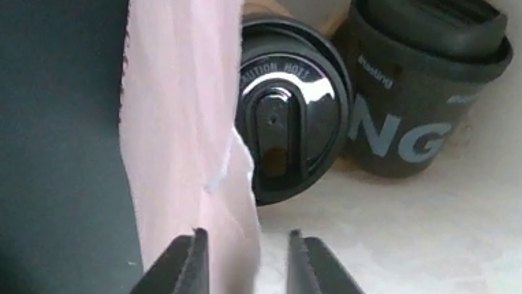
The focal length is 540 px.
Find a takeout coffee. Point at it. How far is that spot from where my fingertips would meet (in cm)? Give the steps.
Where the fingertips would meet: pixel (248, 263), depth ≈ 9.6 cm
Takeout coffee: pixel (284, 107), depth ≈ 23.2 cm
Forward = object depth - fingertip depth = 23.2 - 9.6 = 13.6 cm
Right of the fingertips ≈ 1.7 cm
Down from the fingertips ≈ -2.0 cm
Total distance = √(forward² + right² + down²) = √(13.6² + 1.7² + (-2.0)²) = 13.9 cm
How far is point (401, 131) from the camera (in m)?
0.286
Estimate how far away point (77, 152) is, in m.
0.335
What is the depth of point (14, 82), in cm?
32.2
